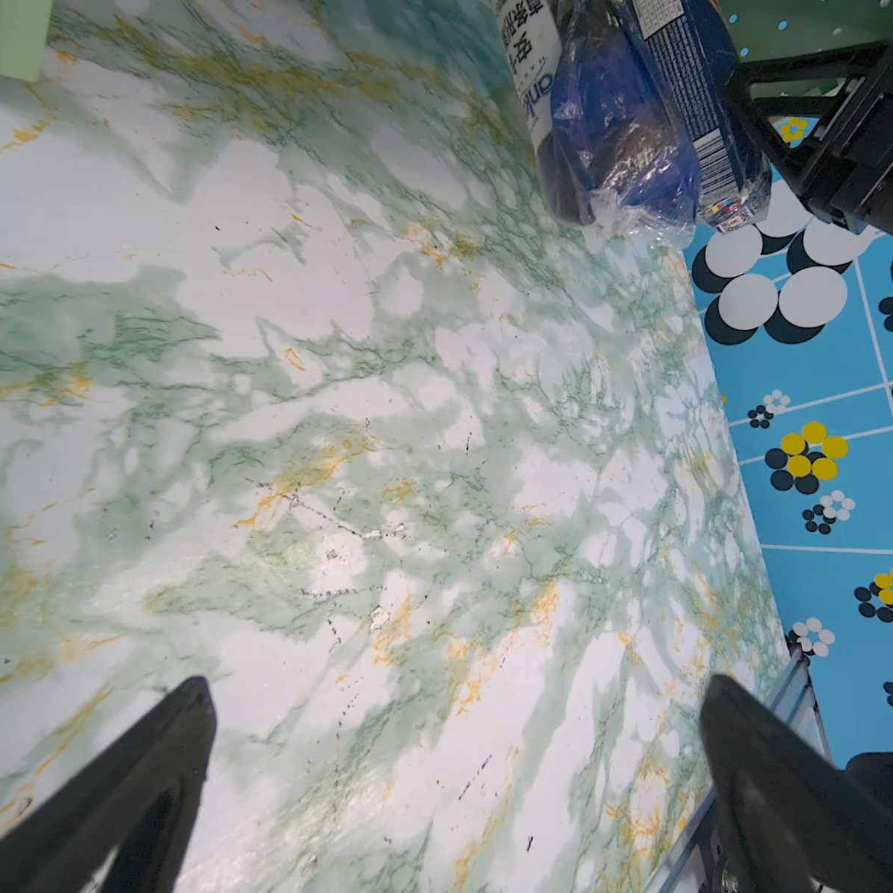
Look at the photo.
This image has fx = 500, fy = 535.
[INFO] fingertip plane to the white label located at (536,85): 14 centimeters
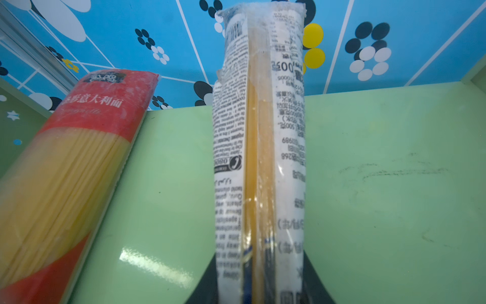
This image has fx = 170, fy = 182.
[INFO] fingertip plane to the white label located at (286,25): 6 centimeters
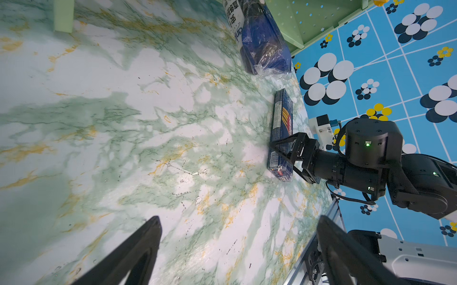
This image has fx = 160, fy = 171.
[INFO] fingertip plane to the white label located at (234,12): 15 centimeters
